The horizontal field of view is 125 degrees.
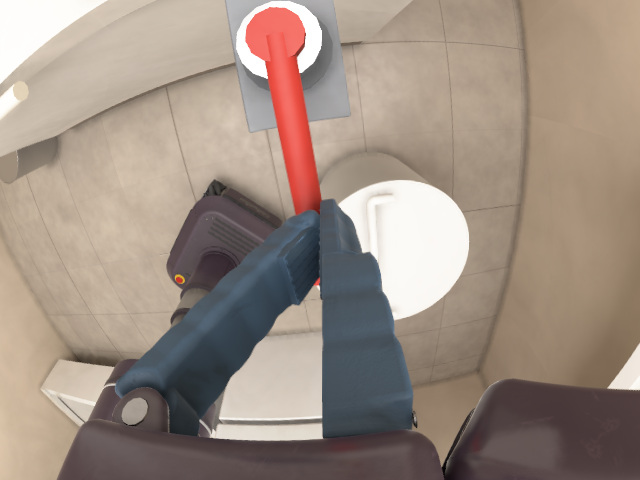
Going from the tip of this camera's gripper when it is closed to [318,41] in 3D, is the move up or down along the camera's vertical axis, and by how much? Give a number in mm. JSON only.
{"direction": "up", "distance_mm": 117}

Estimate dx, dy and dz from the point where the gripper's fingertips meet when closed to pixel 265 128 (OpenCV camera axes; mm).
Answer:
(-50, -87, 46)

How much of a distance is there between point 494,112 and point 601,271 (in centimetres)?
78.8

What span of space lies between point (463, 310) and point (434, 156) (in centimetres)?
94.6

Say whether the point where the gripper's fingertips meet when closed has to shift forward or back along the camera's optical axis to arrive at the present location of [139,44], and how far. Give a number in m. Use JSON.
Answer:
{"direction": "forward", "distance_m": 0.172}

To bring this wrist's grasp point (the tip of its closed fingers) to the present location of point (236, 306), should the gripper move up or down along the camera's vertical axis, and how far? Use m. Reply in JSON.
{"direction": "down", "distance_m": 0.037}

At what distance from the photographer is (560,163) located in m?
0.886

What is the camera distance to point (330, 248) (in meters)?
0.129

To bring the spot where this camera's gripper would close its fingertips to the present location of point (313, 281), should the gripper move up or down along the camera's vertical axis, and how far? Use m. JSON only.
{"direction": "down", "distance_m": 0.032}

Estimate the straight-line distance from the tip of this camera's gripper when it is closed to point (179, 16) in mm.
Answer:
401

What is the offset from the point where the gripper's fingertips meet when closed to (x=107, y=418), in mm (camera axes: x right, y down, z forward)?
(-421, 361, 203)

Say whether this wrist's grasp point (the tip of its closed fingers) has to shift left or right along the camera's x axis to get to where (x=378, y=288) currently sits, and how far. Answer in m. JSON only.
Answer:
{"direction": "right", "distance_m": 0.017}

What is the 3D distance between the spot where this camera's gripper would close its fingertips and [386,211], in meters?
0.600

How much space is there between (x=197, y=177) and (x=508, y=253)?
1606mm

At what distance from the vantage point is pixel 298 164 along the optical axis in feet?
0.584

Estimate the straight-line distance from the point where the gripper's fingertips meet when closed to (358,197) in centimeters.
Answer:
56.9

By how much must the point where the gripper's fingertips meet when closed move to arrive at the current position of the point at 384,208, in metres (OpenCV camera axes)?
(0.168, -0.073, 0.567)

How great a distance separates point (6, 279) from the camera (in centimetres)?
125.9

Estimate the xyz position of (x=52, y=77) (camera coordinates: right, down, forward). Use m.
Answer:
(-0.463, -0.281, 0.301)

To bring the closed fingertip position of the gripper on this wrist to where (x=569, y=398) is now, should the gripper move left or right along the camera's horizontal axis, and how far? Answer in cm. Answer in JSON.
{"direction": "right", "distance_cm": 5.9}
